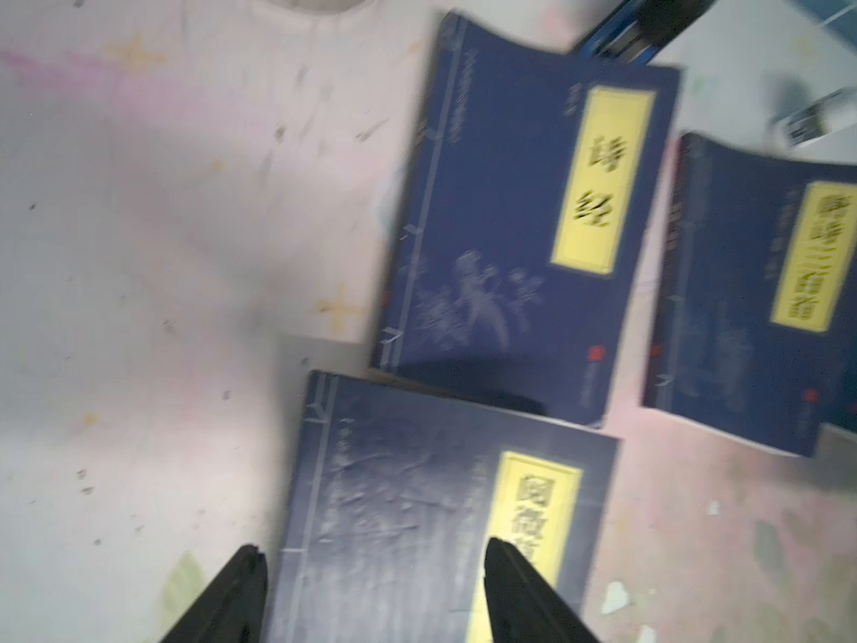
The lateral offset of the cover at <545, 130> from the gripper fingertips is 9.3 centimeters right.
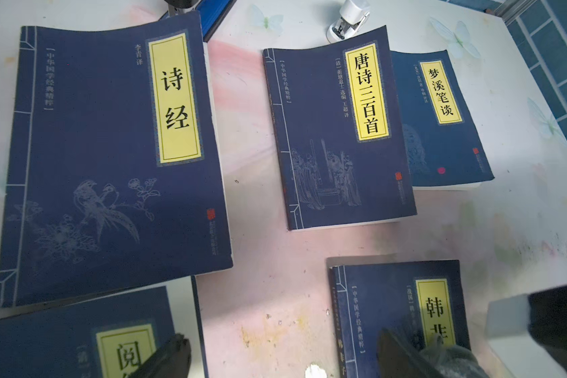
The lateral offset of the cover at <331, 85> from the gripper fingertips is 5.0 centimeters right.
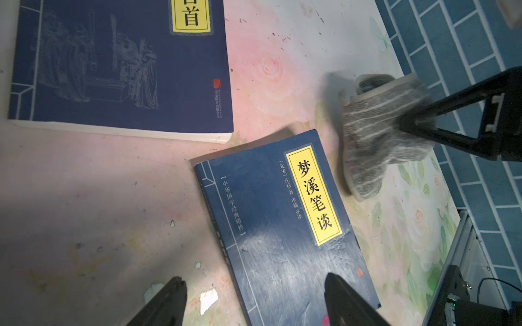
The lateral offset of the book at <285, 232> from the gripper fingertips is 2.7 centimeters right.
